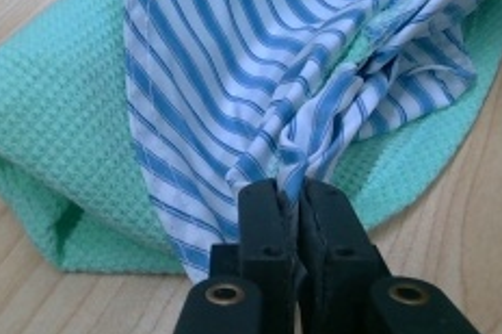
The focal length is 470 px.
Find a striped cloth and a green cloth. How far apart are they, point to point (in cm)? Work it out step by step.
Striped cloth: pixel (297, 53), depth: about 12.6 cm
Green cloth: pixel (37, 105), depth: about 11.8 cm
Gap in the image plane: about 6.8 cm
Depth gap = 12.6 - 11.8 = 0.8 cm
Straight-line distance = sqrt(gap in the image plane^2 + depth gap^2) = sqrt(6.8^2 + 0.8^2) = 6.8 cm
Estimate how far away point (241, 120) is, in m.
0.122
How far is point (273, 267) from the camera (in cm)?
7.6
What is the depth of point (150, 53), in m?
0.126
